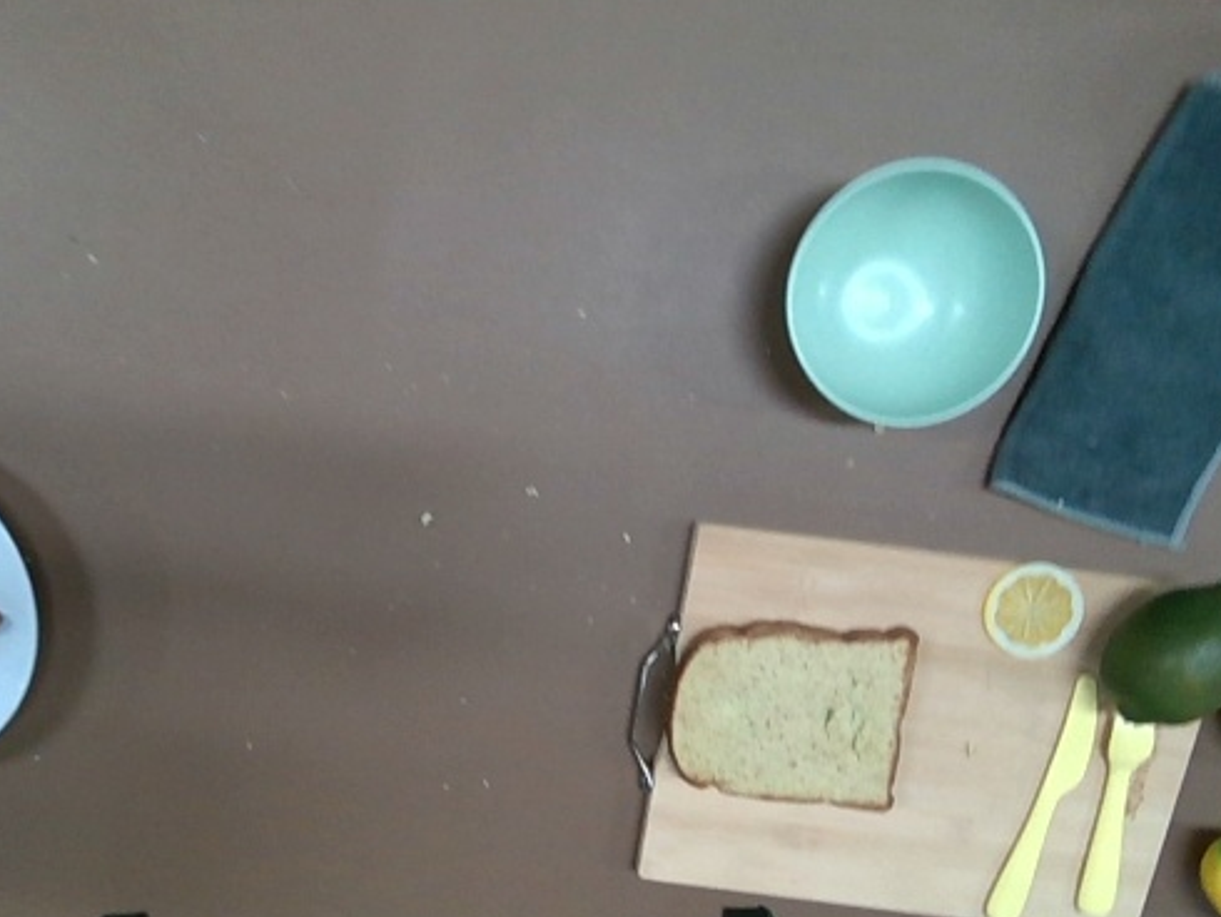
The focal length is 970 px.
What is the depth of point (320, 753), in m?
0.628
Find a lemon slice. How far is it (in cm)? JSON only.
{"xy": [1037, 601], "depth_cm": 57.5}
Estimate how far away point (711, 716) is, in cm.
58.1
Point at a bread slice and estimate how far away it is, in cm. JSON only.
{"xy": [788, 708], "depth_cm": 58.5}
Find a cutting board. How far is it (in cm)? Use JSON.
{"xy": [983, 721], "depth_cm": 59.6}
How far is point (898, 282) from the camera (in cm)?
53.9
